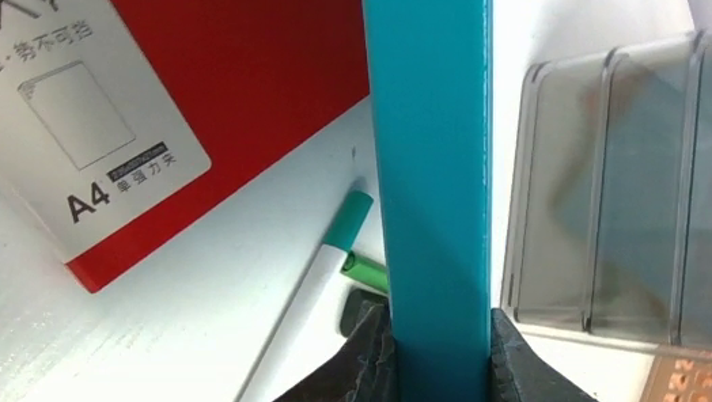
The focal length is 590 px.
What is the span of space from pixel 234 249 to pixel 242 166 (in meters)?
0.04

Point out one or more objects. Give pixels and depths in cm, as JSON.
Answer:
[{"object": "teal clipboard", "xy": [425, 120], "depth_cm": 9.6}]

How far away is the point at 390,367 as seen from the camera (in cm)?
10.7

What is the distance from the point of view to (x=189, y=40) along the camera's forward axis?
0.730 feet

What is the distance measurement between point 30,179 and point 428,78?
0.14 metres

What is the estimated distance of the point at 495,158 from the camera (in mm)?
353

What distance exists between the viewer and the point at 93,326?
21.6cm

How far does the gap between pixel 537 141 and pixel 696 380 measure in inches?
11.04

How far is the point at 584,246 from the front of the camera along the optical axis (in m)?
0.32

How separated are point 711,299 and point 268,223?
211mm

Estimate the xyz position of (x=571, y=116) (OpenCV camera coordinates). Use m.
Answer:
(0.127, -0.051, 0.339)

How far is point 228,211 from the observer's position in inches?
9.87

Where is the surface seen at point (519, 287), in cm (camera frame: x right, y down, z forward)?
(10.0, 5.3, 34.9)

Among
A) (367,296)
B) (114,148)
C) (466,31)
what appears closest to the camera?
(466,31)

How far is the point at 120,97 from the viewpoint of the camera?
20.6cm

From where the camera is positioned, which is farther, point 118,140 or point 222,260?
point 222,260

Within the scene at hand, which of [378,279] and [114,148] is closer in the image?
[114,148]

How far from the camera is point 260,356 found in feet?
0.83
